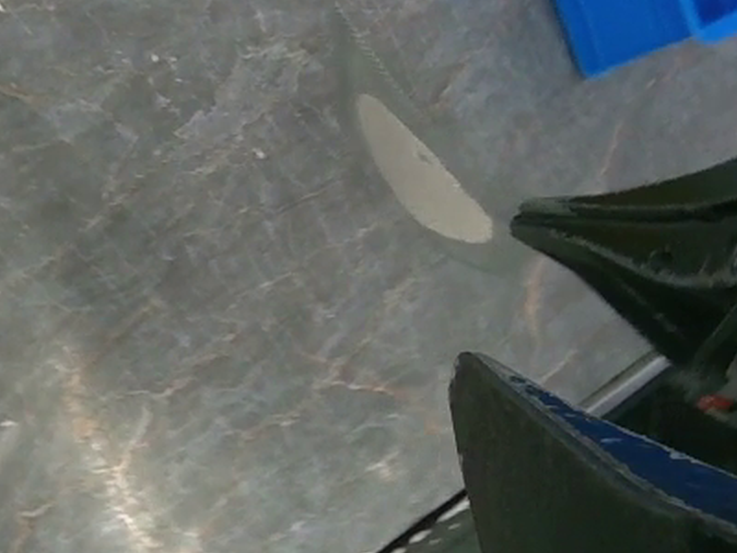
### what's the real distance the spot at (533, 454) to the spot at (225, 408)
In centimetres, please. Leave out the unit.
29.7

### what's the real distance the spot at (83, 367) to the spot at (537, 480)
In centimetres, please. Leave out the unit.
28.3

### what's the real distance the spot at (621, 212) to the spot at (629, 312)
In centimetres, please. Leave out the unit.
4.0

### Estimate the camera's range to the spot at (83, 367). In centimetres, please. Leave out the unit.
35.1

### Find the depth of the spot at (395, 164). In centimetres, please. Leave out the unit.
47.3

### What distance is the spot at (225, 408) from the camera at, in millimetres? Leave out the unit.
393

